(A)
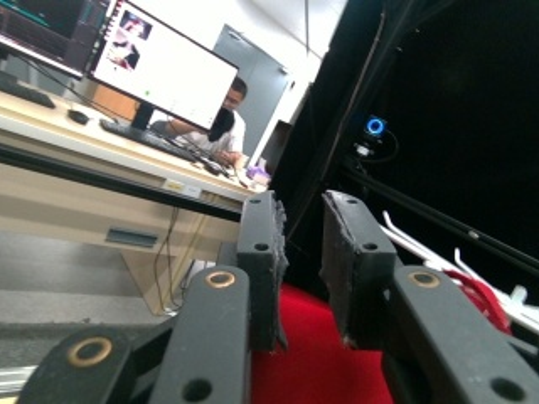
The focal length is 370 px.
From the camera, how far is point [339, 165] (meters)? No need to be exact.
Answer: Around 1.5 m.
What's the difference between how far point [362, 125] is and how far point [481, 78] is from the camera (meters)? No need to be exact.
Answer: by 0.3 m
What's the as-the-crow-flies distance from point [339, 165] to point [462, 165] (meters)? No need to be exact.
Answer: The distance is about 0.5 m.
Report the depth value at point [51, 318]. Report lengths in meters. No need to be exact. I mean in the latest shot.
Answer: About 1.4 m.
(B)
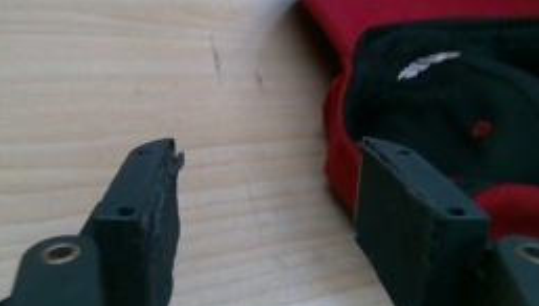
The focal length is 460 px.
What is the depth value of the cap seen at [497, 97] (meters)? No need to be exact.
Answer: Depth: 0.2 m.
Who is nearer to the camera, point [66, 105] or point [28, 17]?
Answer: It's point [66, 105].
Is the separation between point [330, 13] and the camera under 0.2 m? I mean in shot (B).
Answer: No
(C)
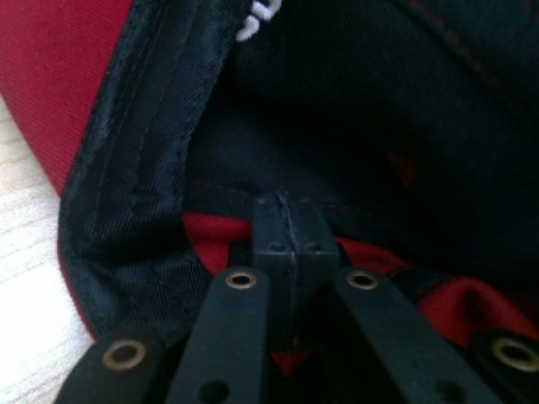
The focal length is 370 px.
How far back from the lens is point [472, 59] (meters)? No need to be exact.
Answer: 0.1 m or so.
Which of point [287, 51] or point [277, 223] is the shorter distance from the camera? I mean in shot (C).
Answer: It's point [277, 223].
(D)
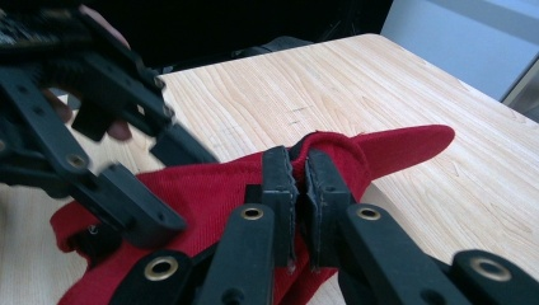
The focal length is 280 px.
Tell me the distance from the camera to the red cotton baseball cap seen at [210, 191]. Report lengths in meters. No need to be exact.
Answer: About 0.1 m from the camera.
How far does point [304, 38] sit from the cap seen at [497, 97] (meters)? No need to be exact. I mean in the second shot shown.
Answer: 0.1 m
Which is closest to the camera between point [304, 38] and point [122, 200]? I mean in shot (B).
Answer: Point [122, 200].
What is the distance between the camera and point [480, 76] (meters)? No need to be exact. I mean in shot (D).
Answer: 1.2 m.
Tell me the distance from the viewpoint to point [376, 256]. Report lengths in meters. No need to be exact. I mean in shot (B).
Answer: The camera is 0.1 m from point [376, 256].
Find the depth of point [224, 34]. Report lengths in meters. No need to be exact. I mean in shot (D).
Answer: Roughly 1.2 m.
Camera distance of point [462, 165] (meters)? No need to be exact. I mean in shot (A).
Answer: It's roughly 1.2 m from the lens.
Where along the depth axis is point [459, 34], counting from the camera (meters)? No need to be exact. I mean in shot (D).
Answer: Approximately 1.2 m.
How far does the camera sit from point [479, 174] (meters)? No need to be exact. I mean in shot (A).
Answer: The camera is 1.2 m from point [479, 174].
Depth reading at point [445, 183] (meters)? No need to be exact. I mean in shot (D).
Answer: 0.3 m or so.
